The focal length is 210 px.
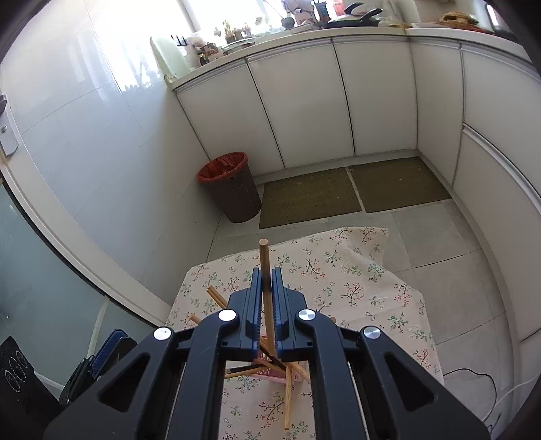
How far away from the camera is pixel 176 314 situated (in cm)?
48.8

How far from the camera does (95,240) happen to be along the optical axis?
1.412 ft

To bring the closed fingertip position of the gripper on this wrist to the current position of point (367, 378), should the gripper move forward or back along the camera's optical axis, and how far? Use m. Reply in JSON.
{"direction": "back", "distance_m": 0.081}

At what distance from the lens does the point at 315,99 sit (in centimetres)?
83.4

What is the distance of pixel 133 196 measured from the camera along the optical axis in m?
0.595

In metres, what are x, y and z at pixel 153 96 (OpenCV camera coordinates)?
(-0.500, -0.561, 0.691)

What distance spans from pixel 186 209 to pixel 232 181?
240mm

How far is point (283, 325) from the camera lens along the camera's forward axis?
0.246 ft

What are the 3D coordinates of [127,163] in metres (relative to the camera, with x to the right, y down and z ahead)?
(-0.477, -0.204, 0.578)

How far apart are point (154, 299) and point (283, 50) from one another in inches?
41.36

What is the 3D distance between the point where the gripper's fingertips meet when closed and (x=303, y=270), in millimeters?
348

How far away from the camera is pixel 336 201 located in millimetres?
957

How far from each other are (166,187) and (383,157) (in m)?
1.132

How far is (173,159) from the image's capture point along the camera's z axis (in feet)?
2.717

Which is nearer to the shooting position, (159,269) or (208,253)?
(159,269)

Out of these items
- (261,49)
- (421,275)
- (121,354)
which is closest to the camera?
(121,354)

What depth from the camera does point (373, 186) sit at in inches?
37.12

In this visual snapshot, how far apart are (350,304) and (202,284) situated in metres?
0.378

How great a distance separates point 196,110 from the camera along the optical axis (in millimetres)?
913

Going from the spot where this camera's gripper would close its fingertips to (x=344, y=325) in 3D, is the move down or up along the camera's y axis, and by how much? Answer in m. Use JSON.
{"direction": "down", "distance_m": 0.160}

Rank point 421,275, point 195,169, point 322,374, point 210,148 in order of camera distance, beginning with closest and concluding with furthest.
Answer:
point 322,374 < point 421,275 < point 195,169 < point 210,148

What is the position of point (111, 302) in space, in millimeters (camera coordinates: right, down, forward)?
(-363, 184, 360)

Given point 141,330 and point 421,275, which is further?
point 421,275

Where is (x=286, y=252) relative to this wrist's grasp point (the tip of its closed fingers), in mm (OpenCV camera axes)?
(46, 34, 375)

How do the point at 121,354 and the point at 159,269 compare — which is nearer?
the point at 121,354

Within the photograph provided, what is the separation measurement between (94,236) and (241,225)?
72.3 cm

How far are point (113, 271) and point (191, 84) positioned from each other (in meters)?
0.900
